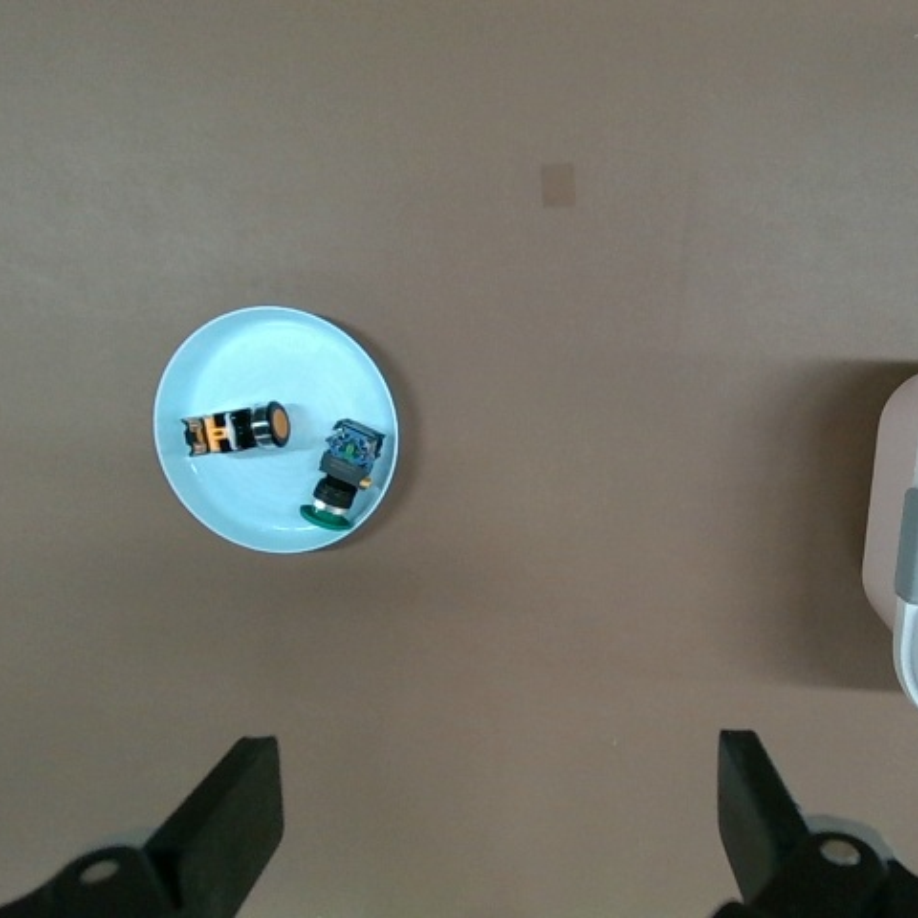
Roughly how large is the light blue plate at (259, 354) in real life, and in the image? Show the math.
True size ~ 18.5 cm
Opposite edges: (275, 306), (275, 551)
Size in pixels = 551 - 306 = 245 px
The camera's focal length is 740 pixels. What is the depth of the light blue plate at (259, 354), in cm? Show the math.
Distance = focal length * true size / size in pixels = 740 * 18.5 / 245 = 55.9 cm
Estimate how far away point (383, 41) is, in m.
0.52
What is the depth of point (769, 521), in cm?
56.5
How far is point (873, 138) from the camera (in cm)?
51.9
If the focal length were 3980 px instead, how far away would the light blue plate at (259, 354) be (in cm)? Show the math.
Distance = focal length * true size / size in pixels = 3980 * 18.5 / 245 = 300.5 cm
